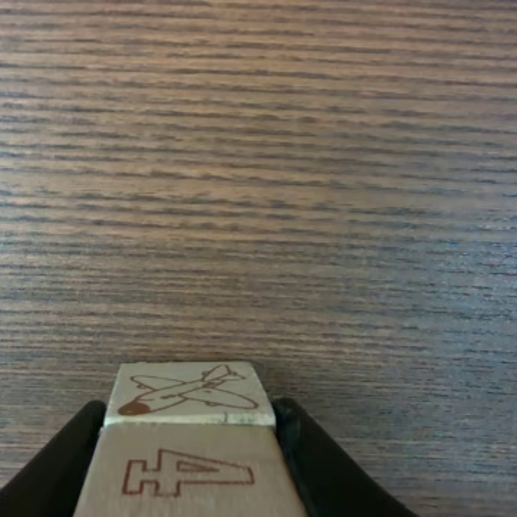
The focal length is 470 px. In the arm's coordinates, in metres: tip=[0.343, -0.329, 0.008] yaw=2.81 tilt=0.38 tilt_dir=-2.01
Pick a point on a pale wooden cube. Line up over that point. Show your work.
Pale wooden cube: pixel (191, 394)
Spot straight below the gripper: (188, 424)
Gap right in the image ≈ 0.001 m
Gap up in the image ≈ 0.008 m
Image right, in the arm's axes = (cos(yaw), sin(yaw)) = (cos(2.81), sin(2.81)) = (-0.946, 0.326)
Image up, in the arm's axes = (-sin(yaw), cos(yaw)) = (-0.326, -0.946)
Move = gap right × image right + gap up × image up = 0.001 × (-0.946, 0.326) + 0.008 × (-0.326, -0.946) = (-0.004, -0.007) m
New position = tip + move = (0.343, -0.329) + (-0.004, -0.007) = (0.339, -0.336) m
Distance to move = √((-0.004)² + (-0.007)²) = 0.008 m
Lined up before moving (within 0.02 m)? 0.008 < 0.02, so yes
